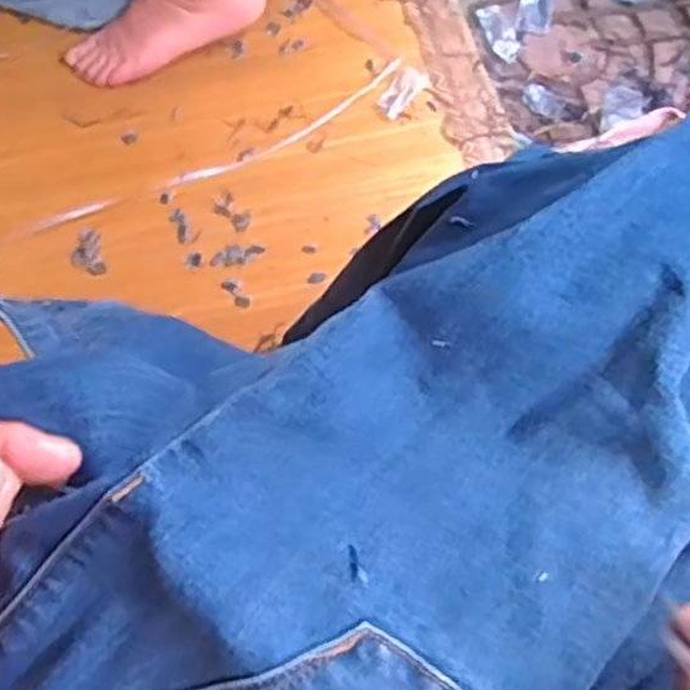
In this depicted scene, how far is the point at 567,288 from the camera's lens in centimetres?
29.5

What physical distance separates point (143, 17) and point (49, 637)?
773 millimetres

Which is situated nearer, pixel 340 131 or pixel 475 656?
pixel 475 656

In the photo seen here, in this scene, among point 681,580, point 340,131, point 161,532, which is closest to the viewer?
point 161,532

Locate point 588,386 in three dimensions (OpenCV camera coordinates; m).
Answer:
(0.078, 0.013, 0.294)

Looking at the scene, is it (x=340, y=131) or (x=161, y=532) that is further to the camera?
(x=340, y=131)

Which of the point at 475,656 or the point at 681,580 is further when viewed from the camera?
the point at 681,580

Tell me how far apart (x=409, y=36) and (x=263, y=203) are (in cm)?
26.9

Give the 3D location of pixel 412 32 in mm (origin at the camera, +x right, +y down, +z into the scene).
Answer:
(73, -342, 979)

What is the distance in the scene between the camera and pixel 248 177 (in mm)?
885

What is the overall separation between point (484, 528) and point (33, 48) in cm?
87.8

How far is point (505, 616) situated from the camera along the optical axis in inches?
11.25

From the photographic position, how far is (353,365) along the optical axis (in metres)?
0.30

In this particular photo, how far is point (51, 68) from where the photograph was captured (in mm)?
960

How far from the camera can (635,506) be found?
0.970ft

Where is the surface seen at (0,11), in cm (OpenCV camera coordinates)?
(-39.5, -38.2, 100.0)

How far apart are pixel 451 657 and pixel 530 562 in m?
0.04

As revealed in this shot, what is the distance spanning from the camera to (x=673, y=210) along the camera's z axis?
0.30 meters

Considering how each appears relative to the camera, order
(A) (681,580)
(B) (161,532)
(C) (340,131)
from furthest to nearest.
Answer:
(C) (340,131) → (A) (681,580) → (B) (161,532)

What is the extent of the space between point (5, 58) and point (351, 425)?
0.84 meters

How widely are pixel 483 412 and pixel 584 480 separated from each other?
1.52 inches

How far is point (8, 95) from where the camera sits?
0.94m

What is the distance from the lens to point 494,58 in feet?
3.20
